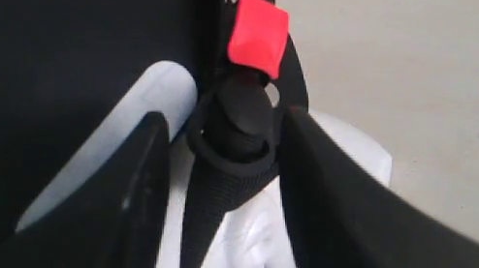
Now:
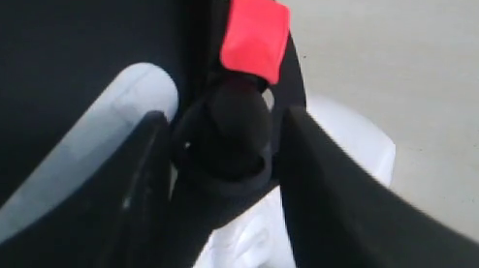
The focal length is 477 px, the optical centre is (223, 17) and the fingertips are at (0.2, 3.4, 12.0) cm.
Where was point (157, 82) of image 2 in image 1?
[179, 77]
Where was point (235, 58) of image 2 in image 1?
[241, 54]
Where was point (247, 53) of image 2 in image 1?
[252, 50]
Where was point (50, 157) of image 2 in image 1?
[91, 140]
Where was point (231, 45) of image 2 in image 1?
[237, 43]
